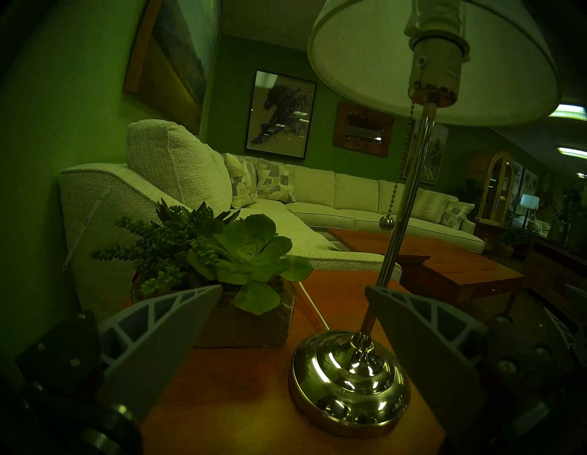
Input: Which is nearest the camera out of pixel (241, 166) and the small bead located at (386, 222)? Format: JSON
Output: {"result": "small bead located at (386, 222)"}
